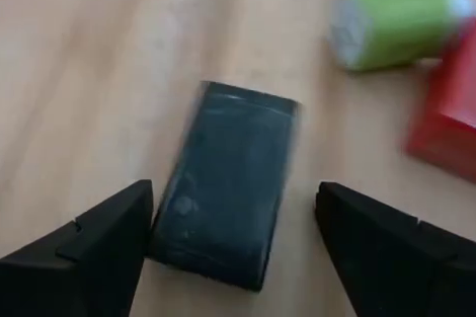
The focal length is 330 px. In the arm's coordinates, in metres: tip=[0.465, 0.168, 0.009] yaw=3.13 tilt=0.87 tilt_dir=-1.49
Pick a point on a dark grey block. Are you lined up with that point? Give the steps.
Dark grey block: pixel (225, 199)
Going straight down, the gripper lands at: (232, 192)
Gap right in the image ≈ -0.002 m
Gap up in the image ≈ -0.007 m
Image right, in the arm's axes = (cos(yaw), sin(yaw)) = (cos(3.13), sin(3.13)) = (-1.000, 0.012)
Image up, in the arm's axes = (-sin(yaw), cos(yaw)) = (-0.012, -1.000)
Move = gap right × image right + gap up × image up = -0.002 × (-1.000, 0.012) + (-0.007) × (-0.012, -1.000) = (0.002, 0.007) m
Target = tip + move = (0.465, 0.168) + (0.002, 0.007) = (0.467, 0.175) m
Length of the move = √(0.002² + 0.007²) = 0.007 m
Lined up (within 0.02 m)? 0.007 < 0.02, so yes
